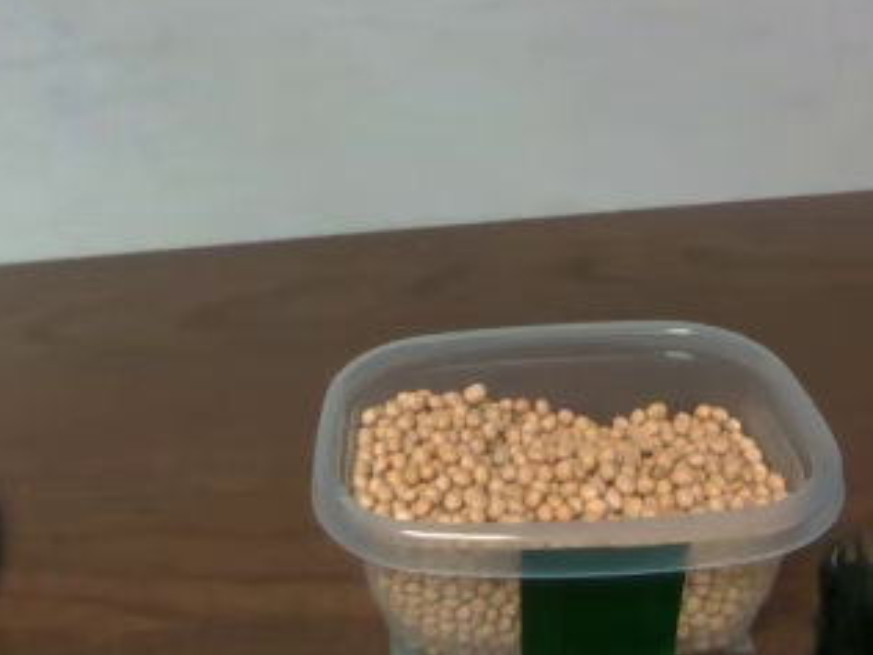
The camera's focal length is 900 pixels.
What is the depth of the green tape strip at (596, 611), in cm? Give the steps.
True size ≈ 4.6 cm
Edges: (522, 607), (677, 616)
Size in pixels = √((677 - 522)² + (616 - 607)²) = 155 px
Depth = focal length × true size / size in pixels = 900 × 4.6 / 155 = 26.7 cm
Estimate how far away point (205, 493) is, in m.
0.396
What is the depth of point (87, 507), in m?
0.397
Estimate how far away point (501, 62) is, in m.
0.555
